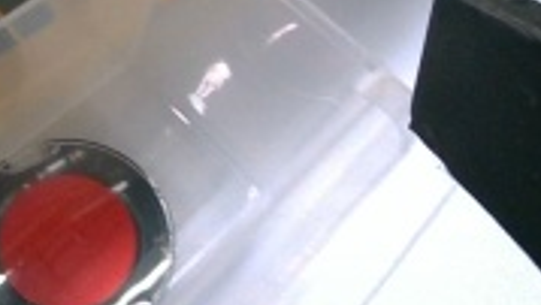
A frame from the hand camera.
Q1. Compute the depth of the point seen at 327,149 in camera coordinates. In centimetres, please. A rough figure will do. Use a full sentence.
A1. The point seen at 327,149 is at a depth of 26cm.

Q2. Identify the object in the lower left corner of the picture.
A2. It is a round red object with a dark, shiny rim around it.

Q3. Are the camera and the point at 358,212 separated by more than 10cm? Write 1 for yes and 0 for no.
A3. 1

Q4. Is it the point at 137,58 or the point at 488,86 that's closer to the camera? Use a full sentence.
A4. Of the point at 137,58 and the point at 488,86, the camera is closer to the point at 488,86.

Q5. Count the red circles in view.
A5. There is one red circle.

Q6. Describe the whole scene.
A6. A clear plastic container with shiny reflections fills much of the view, resting on a white surface. A round, dark-rimmed item is at the lower left, and a black shape juts in from the right side. The image is somewhat blurry.

